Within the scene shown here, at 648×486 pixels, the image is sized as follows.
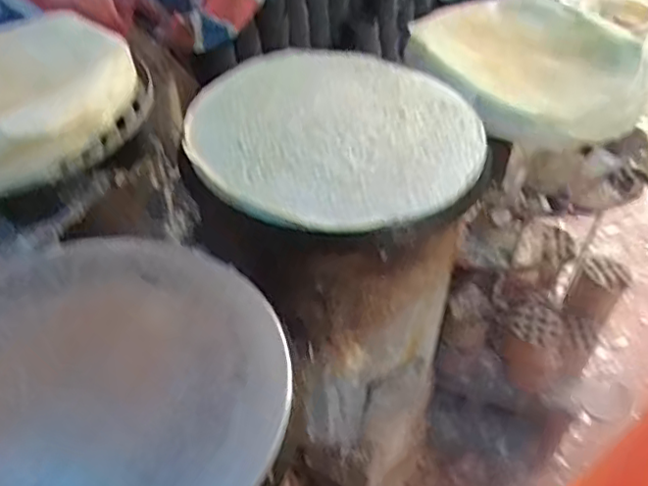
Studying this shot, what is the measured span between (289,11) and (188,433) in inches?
60.44

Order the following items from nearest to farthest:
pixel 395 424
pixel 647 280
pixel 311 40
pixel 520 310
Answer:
pixel 395 424, pixel 520 310, pixel 647 280, pixel 311 40

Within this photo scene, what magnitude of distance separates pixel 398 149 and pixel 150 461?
0.47m

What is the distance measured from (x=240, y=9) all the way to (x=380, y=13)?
23.03 inches

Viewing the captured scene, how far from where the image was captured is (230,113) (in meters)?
0.79

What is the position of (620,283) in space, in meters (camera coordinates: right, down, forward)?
(0.595, 0.082, 1.293)

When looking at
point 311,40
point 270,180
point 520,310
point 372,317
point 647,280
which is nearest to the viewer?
point 270,180

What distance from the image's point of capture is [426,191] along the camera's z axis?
73.2cm

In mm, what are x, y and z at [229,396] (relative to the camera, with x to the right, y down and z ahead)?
(-113, 184, 772)

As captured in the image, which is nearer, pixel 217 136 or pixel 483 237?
pixel 217 136

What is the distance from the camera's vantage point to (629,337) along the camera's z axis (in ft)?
5.23

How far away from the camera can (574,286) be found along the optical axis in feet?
4.36

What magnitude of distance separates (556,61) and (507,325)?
1.623 ft

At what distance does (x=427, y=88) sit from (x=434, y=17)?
0.39 m

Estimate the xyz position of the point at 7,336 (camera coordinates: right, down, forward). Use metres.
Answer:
(-0.329, 0.097, 0.669)

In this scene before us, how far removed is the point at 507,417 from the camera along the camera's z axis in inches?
54.40

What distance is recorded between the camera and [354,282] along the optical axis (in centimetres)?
77.6

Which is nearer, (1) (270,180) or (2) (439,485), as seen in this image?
(1) (270,180)

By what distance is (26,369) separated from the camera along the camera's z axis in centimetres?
68.5

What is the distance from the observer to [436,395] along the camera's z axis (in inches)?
52.48

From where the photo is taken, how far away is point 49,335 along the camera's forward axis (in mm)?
688

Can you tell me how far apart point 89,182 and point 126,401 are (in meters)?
0.33

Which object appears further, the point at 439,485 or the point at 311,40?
the point at 311,40
